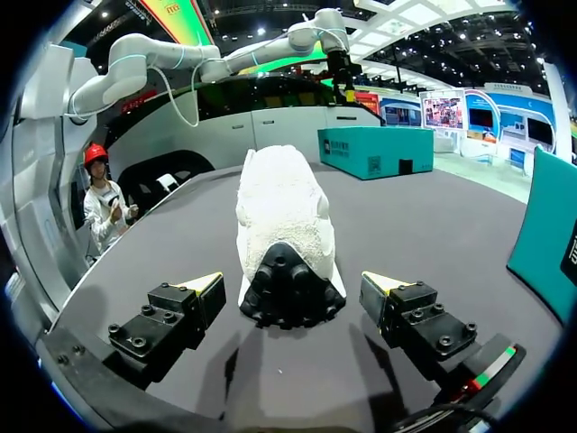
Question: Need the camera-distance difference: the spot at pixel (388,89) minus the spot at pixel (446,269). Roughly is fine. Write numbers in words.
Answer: Two hundred twelve inches

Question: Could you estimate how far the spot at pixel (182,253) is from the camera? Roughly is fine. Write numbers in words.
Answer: Ten inches

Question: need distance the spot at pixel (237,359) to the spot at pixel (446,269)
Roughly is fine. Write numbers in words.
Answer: Eight inches

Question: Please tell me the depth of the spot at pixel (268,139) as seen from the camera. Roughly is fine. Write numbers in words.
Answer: Ninety-eight inches

